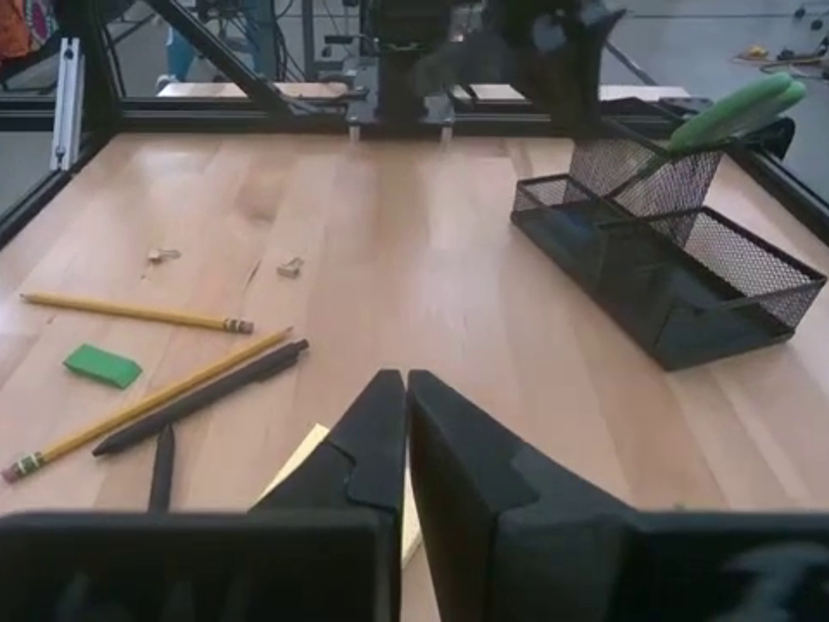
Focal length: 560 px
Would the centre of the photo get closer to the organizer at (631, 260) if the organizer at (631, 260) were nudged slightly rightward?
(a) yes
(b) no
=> (b)
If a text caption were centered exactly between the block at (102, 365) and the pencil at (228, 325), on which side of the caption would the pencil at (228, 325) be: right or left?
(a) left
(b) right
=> (b)
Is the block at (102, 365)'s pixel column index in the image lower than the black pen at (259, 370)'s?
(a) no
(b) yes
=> (b)
